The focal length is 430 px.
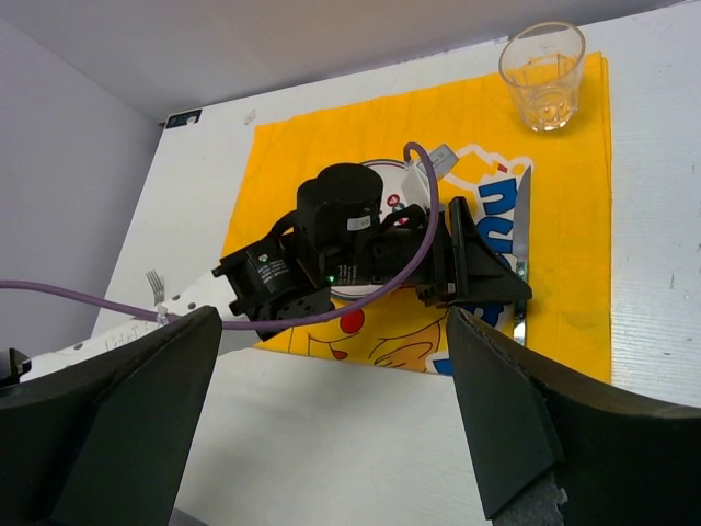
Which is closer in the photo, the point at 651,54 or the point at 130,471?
the point at 130,471

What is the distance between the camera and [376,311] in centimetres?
53.6

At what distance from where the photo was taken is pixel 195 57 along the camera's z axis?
2.477ft

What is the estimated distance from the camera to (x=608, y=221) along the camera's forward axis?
43.7 centimetres

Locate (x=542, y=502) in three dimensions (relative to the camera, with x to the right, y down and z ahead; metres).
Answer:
(0.035, 0.043, 0.078)

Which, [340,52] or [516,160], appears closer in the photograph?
[516,160]

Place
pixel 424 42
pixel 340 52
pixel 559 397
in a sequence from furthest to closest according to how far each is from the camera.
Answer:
pixel 340 52, pixel 424 42, pixel 559 397

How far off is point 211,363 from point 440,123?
52.1 cm

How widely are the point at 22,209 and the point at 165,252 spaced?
0.870 ft

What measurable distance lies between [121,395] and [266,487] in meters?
0.517

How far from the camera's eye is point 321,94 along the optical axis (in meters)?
0.721

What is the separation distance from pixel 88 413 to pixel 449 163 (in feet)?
1.361

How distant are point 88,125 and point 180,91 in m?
0.201

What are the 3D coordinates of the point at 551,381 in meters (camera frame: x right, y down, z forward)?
(0.039, 0.022, 0.083)

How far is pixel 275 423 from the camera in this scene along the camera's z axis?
558 mm

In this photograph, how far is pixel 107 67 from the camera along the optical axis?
0.824m

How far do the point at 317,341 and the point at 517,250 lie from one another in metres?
0.272

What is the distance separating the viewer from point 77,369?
0.290ft

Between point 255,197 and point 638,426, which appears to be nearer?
point 638,426

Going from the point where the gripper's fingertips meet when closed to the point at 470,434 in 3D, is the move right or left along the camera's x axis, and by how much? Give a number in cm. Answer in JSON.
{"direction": "right", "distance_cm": 4.1}

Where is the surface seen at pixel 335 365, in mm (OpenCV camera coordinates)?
(-19, 121, 541)

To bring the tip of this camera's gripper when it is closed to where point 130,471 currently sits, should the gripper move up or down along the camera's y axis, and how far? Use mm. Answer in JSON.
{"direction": "down", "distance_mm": 26}

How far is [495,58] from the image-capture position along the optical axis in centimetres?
57.5

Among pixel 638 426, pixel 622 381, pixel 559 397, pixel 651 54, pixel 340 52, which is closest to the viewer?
pixel 638 426

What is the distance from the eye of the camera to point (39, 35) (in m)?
0.772

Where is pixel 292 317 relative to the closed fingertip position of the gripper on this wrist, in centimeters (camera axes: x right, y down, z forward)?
(-4.5, 2.6, 23.4)

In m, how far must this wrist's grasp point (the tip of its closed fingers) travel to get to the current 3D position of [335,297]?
0.411
